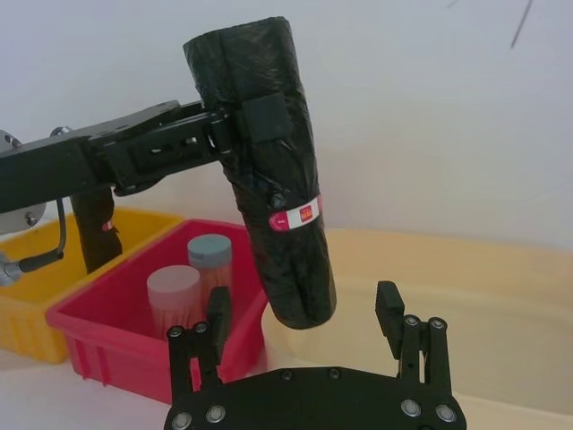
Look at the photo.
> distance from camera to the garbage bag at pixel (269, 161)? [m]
Depth: 0.159 metres.
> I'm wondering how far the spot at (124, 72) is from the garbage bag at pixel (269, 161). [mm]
457 millimetres
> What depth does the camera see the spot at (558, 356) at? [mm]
Its depth is about 368 millimetres.
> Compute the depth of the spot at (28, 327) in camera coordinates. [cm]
The camera is 32.1 centimetres from the spot at (28, 327).
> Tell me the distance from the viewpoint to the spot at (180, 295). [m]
It's 0.320 metres away.
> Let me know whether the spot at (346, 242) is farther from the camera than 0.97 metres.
No.
